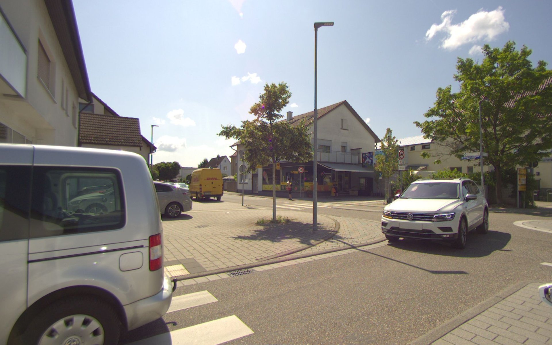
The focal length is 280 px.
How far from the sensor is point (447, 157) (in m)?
35.4

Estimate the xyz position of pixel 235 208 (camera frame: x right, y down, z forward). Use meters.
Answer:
(-2.28, 1.75, 15.16)

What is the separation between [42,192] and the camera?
81.0 inches

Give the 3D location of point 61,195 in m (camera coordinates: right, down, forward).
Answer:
(-2.34, 0.21, 3.05)

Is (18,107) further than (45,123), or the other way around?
(45,123)

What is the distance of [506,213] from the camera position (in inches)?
541

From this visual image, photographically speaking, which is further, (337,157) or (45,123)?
(337,157)

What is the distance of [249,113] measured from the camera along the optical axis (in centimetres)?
1012

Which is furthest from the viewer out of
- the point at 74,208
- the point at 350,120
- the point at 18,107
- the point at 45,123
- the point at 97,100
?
the point at 350,120

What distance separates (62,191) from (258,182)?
1278 inches

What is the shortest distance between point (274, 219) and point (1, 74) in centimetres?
802

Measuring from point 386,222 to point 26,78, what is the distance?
10137mm

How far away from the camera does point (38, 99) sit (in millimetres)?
8789

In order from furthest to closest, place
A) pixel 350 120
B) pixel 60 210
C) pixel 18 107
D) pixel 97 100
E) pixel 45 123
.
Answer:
pixel 350 120
pixel 97 100
pixel 45 123
pixel 18 107
pixel 60 210

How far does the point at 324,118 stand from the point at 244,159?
22446mm

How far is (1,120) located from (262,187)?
27.8 metres

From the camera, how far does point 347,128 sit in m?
32.8

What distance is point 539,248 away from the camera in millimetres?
6348

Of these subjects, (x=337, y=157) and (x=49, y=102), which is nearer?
(x=49, y=102)

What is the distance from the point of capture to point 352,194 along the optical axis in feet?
94.9

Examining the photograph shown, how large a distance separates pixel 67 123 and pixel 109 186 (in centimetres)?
1577

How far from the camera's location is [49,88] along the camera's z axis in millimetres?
10799

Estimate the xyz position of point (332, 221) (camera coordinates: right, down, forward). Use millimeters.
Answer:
(1971, 1637, 10214)
